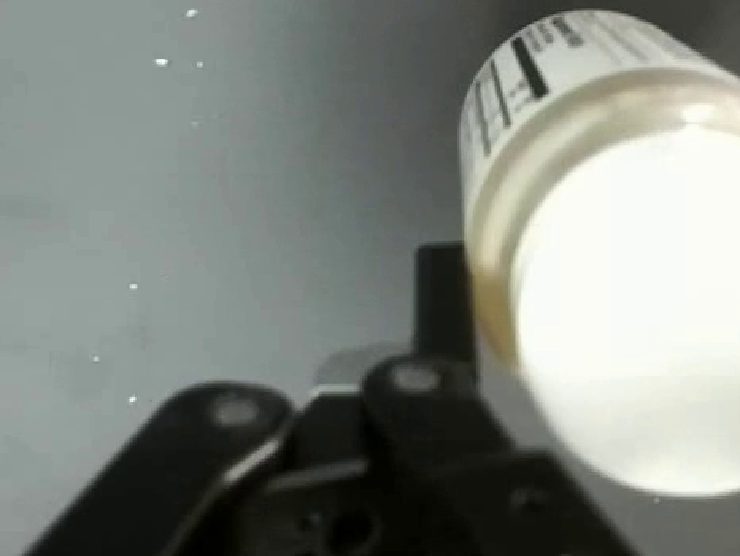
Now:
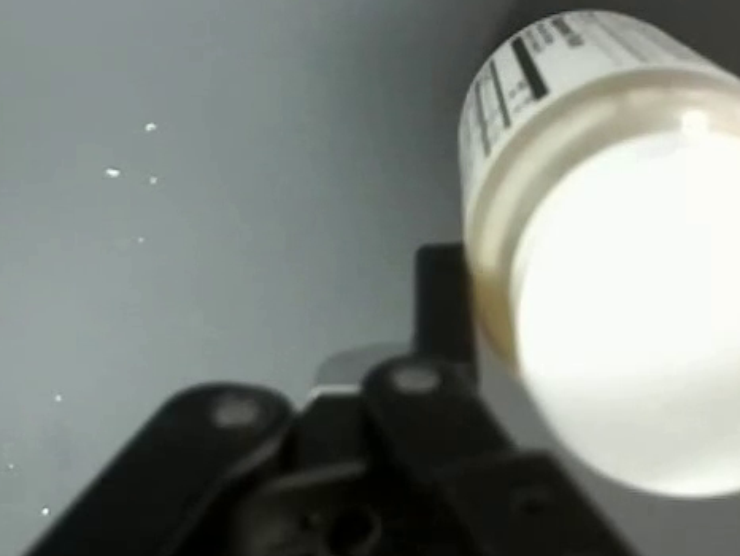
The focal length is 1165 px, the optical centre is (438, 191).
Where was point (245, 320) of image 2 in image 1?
[301, 190]
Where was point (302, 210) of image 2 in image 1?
[343, 77]
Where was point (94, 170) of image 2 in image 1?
[144, 63]
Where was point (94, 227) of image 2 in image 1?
[150, 118]
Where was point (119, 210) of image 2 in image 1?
[172, 98]
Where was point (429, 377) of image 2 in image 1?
on the gripper
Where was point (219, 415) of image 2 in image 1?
on the gripper
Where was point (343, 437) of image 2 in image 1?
on the gripper
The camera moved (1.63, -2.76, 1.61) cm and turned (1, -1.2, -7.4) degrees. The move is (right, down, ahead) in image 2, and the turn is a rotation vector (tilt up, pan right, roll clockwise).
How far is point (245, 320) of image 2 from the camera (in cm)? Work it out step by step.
Same point in image 1: (301, 190)
Lens distortion: small
Without the rotation = (301, 190) rotated by (-1, 1.2, 7.4) degrees = (326, 194)
Parallax in y = 194 − 320 = -126 px
Pixels from centre = 194 − 191 = 3 px
Depth = (focal length × move down − pixels from centre × move ahead) / parallax = (1165 × (-2.76) − 3 × 1.61) / (-126) = (-3215.4 − 4.83) / (-126) = -3220.23 / (-126) = 25.6 cm
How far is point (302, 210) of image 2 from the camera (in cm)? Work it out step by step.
Same point in image 1: (343, 77)
Lens distortion: small
Without the rotation = (343, 77) rotated by (-1, 1.2, 7.4) degrees = (382, 88)
Parallax in y = 88 − 210 = -122 px
Pixels from centre = 88 − 191 = -103 px
Depth = (focal length × move down − pixels from centre × move ahead) / parallax = (1165 × (-2.76) − (-103) × 1.61) / (-122) = (-3215.4 − (-165.83)) / (-122) = -3049.57 / (-122) = 25.0 cm
